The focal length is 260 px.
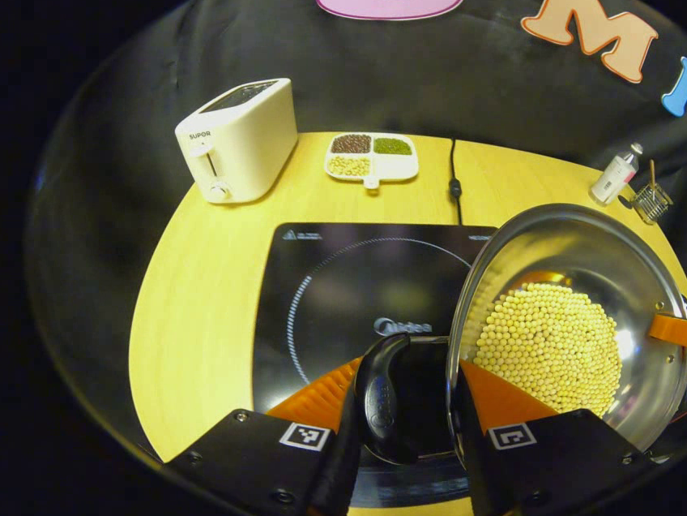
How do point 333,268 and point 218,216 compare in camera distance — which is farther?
point 218,216

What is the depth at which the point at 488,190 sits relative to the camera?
1.256 feet

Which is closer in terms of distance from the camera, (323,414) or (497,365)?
(323,414)

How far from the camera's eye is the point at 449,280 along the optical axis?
23.9 centimetres

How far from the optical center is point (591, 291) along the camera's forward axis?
0.157m

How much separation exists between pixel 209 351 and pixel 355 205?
0.295 m

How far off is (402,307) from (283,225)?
0.554 feet

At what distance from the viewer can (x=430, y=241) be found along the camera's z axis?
0.881 ft

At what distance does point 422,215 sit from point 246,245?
251 mm

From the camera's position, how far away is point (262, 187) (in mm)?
370

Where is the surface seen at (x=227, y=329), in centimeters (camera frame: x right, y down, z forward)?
(-13.9, 9.1, 27.0)

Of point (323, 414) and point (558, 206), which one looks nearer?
point (323, 414)

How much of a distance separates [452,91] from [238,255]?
1.641 feet

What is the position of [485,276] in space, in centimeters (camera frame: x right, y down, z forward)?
(9.2, 1.4, 15.1)

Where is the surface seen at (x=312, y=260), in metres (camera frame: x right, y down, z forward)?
(-0.032, 0.003, 0.265)

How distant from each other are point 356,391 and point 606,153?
0.833m

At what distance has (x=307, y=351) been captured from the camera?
214 mm

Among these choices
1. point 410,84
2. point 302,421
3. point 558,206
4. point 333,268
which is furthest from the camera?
point 410,84

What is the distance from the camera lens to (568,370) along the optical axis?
128 millimetres

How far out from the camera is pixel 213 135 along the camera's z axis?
0.271 metres

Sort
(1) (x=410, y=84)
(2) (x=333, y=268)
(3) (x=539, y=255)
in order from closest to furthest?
(3) (x=539, y=255)
(2) (x=333, y=268)
(1) (x=410, y=84)

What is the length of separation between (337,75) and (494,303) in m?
0.516

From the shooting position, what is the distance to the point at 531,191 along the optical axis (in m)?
0.381
